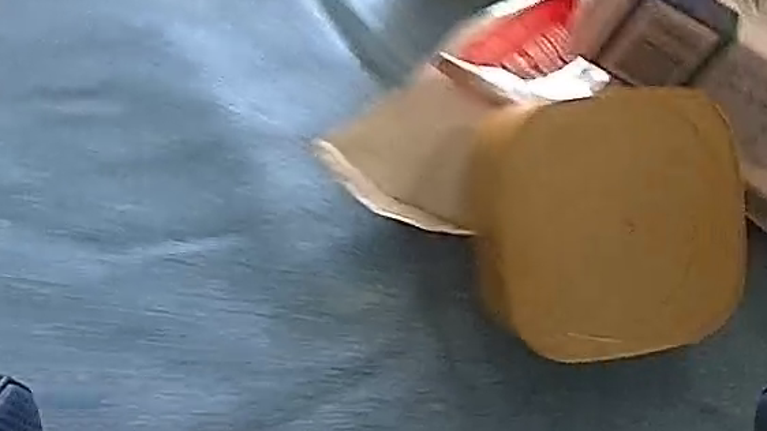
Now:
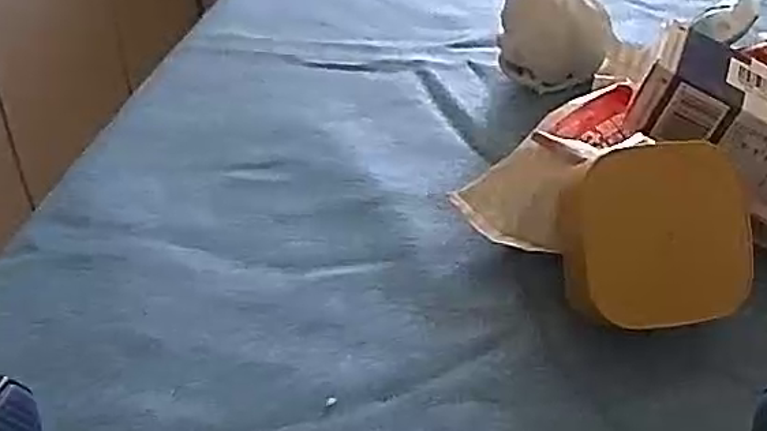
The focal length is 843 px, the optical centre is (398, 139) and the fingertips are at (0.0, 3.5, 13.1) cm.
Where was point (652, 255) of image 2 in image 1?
[605, 256]
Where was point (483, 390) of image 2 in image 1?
out of view
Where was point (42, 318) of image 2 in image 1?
out of view
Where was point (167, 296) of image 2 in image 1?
out of view
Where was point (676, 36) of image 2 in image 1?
out of view
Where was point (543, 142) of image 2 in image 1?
[452, 72]
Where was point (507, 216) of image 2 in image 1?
[399, 175]
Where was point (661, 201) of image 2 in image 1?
[621, 176]
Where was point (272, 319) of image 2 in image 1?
[79, 324]
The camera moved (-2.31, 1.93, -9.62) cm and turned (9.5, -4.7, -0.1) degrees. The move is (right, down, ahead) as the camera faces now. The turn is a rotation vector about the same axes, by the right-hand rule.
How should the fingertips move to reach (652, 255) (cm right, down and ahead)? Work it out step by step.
In image 1: (605, 256)
Lens distortion: small
Without the rotation = (605, 256) rotated by (-9.5, 4.7, 0.1) degrees = (689, 409)
Disparity in y = 409 - 255 = 154 px
Pixels from centre = 409 - 139 = 270 px
Depth = (focal length * move down - pixels from centre * move ahead) / disparity = (843 * 1.93 - 270 * (-9.62)) / 154 = (1626.99 - (-2597.4)) / 154 = 4224.39 / 154 = 27.4 cm
Right of the camera ≈ 8.6 cm
Down from the camera ≈ 3.9 cm
Offset = (right, down, depth) - fingertips = (8.6, 3.9, 27.4) - (0.0, 3.5, 13.1) = (8.6, 0.4, 14.3) cm
Would closing now pinch that exact spot? no
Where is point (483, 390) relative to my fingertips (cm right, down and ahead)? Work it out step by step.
In image 1: out of view, so can't triangulate
Depth ≈ 27.7 cm
Right of the camera ≈ 2.9 cm
Down from the camera ≈ 8.6 cm
Offset = (right, down, depth) - fingertips = (2.9, 8.6, 27.7) - (0.0, 3.5, 13.1) = (2.9, 5.1, 14.6) cm
Would closing now pinch that exact spot? no
